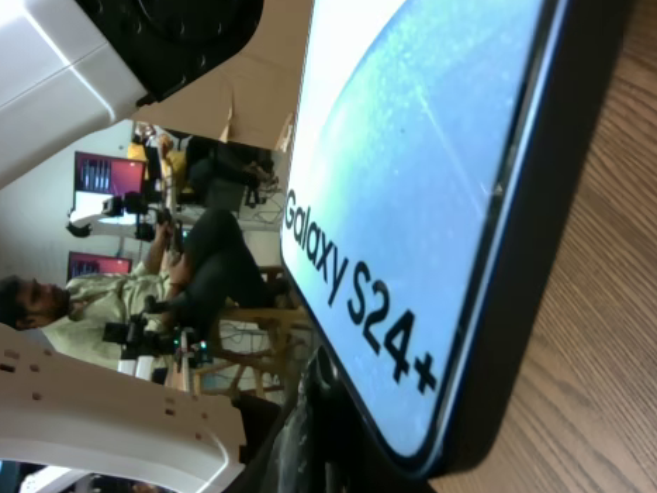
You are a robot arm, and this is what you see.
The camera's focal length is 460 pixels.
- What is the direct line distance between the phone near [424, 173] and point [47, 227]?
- 136.3 inches
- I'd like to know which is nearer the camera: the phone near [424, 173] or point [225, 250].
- The phone near [424, 173]
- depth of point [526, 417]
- 11.6 inches
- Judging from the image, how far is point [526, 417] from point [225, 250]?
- 60.5 inches
